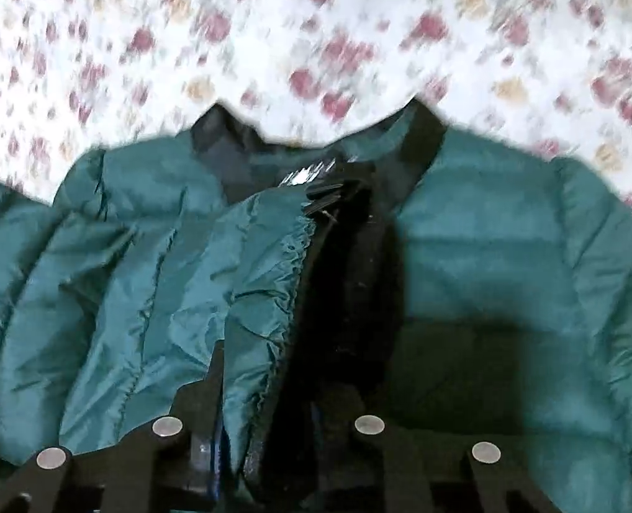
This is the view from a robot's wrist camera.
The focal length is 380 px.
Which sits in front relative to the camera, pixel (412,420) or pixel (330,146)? pixel (412,420)
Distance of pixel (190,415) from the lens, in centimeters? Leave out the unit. 8.1
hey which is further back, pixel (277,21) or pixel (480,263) pixel (277,21)
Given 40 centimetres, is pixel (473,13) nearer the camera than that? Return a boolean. true
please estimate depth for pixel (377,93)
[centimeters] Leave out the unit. 26.7
